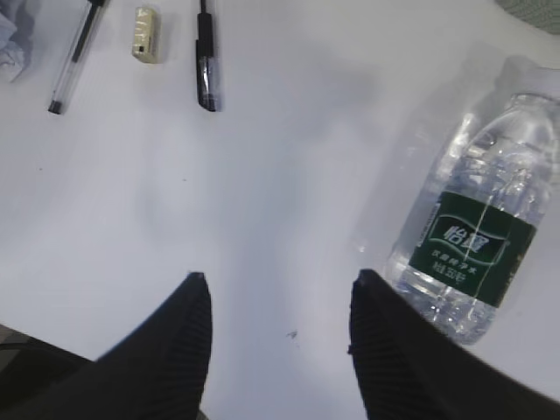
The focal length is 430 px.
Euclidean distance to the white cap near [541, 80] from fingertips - 237mm
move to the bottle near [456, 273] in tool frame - right: 108mm / down: 76mm / forward: 110mm
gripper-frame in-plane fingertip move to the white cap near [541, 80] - right: 166mm / up: 26mm
